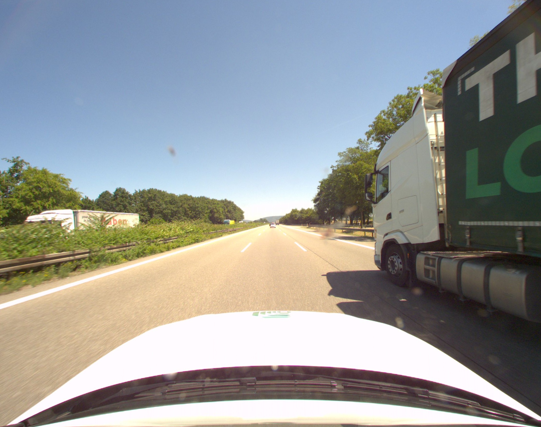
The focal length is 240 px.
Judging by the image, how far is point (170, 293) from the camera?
17.2ft

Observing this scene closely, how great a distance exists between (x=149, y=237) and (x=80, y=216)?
17.8 metres

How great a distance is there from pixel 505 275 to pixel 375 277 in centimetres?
345

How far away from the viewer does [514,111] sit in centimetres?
285

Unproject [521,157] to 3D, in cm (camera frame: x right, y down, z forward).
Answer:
(286, -62, 277)

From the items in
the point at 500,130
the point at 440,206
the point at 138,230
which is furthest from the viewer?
the point at 138,230

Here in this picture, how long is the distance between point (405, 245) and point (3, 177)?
45513 mm

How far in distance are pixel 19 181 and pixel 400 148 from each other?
146 ft

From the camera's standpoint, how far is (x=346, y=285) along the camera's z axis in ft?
18.4

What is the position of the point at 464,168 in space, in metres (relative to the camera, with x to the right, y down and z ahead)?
(2.87, -0.65, 3.60)

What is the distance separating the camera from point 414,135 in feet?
15.9

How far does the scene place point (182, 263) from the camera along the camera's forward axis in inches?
369

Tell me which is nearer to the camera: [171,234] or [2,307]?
[2,307]

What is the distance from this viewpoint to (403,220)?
5.27 metres

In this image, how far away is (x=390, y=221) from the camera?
19.4 feet

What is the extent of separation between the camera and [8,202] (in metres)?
30.1

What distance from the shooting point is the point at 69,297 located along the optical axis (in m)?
5.04

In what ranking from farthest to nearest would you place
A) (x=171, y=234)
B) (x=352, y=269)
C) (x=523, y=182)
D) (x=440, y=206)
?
(x=171, y=234), (x=352, y=269), (x=440, y=206), (x=523, y=182)

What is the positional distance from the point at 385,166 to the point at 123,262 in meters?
10.5

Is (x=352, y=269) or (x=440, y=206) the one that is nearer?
(x=440, y=206)

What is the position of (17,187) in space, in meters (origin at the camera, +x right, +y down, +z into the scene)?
(-31.15, -3.17, 29.12)

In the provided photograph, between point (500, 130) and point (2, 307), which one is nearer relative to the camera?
point (500, 130)

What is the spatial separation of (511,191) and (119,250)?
485 inches
